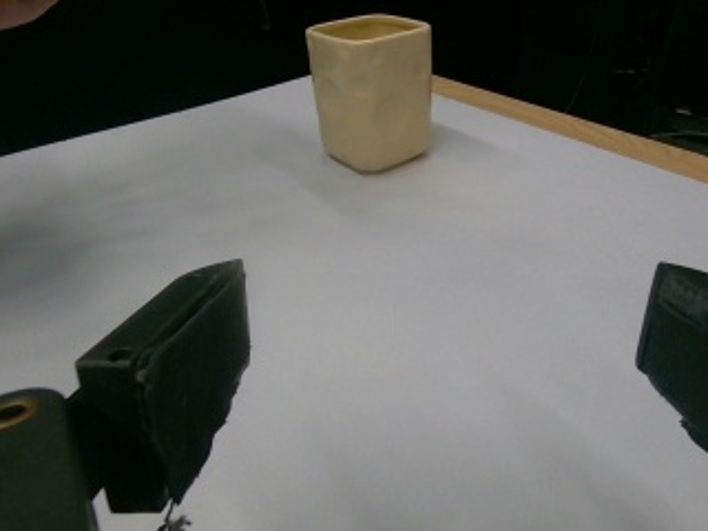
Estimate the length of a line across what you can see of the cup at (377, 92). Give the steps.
Real size ≈ 9.5 cm
Opposite edges: (317, 101), (429, 85)
Size in the image = sqrt((429 - 317)^2 + (101 - 85)^2) = 113 px
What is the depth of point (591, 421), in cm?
21.9
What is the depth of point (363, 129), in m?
0.387
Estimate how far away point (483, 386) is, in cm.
23.8
